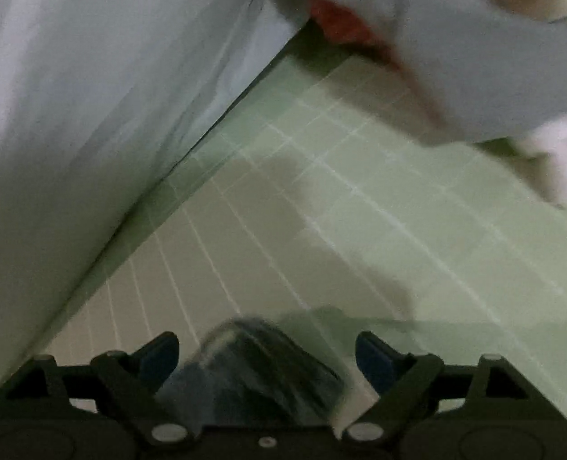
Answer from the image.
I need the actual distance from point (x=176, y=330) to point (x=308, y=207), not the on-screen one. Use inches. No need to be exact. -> 5 in
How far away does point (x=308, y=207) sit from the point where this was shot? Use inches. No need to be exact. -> 10 in
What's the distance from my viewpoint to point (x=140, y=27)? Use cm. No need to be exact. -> 21 cm
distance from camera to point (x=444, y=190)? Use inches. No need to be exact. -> 8 in
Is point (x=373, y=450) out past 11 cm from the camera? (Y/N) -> N
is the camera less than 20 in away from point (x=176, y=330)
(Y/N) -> Y
